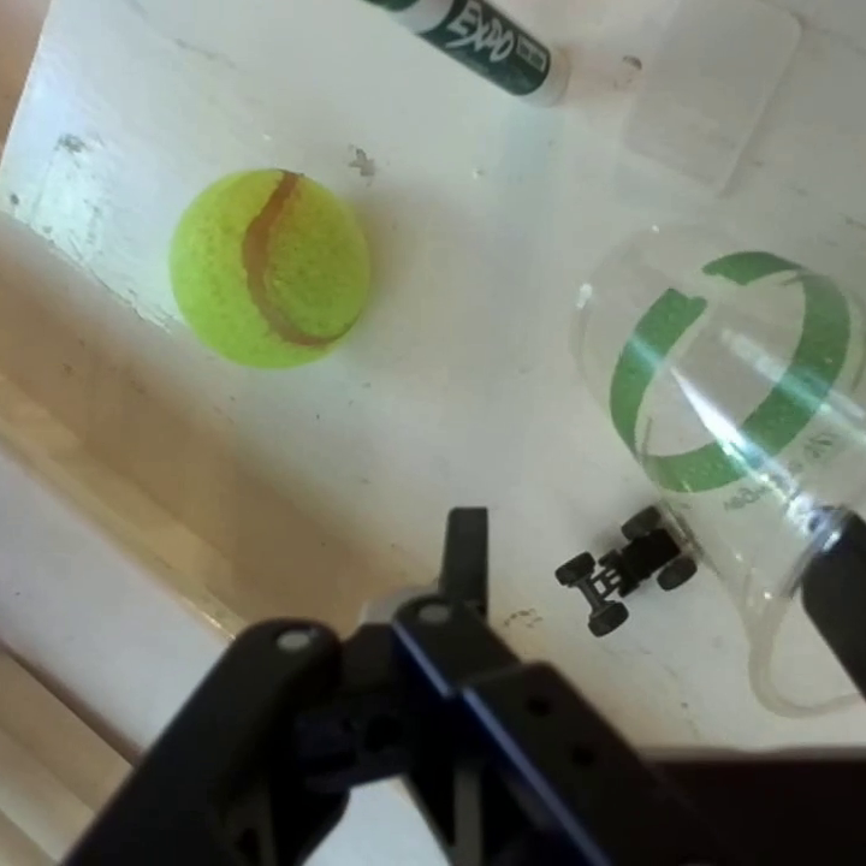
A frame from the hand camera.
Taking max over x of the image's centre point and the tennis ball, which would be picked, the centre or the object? The centre.
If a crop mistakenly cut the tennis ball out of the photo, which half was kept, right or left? Right.
